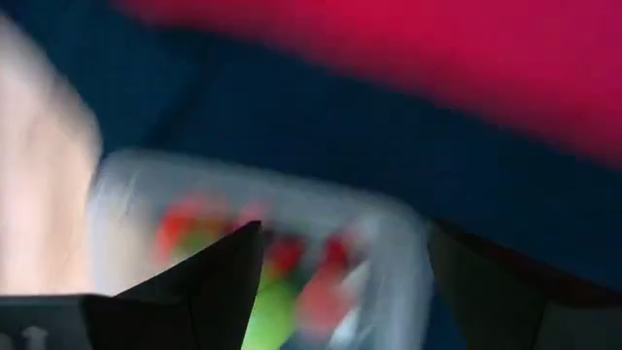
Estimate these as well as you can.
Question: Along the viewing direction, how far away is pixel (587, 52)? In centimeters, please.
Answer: 13.8 centimeters

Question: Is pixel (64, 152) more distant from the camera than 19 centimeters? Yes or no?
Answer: Yes

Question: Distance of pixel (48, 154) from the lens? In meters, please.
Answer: 0.270 meters

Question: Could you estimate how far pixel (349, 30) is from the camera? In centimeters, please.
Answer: 16.8 centimeters

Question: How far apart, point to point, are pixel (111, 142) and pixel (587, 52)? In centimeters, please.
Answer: 29.7 centimeters

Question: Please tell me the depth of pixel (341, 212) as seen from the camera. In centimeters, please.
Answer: 18.9 centimeters

